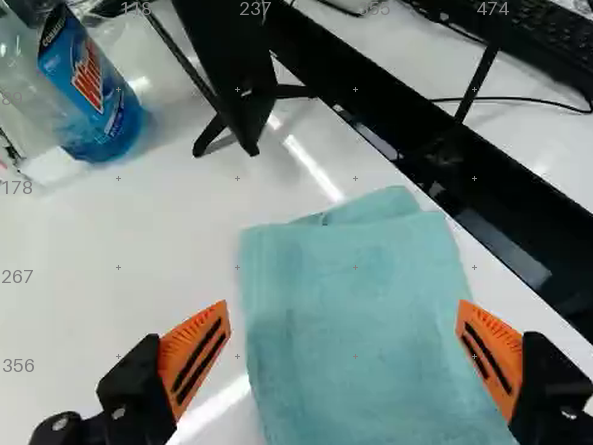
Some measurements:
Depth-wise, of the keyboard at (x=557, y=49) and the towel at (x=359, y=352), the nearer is the towel.
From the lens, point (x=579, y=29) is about 29.9 cm away.
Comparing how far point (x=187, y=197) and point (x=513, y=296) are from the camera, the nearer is point (x=513, y=296).
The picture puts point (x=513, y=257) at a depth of 22.3 cm.
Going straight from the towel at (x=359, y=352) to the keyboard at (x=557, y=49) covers 37.7 cm.
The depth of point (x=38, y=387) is 23.6 cm.
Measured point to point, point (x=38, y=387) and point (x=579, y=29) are 63.3 cm apart.
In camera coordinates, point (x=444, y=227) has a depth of 22.0 cm.
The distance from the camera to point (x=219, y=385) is 21.1 cm.
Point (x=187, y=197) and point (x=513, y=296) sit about 30.6 cm from each other.
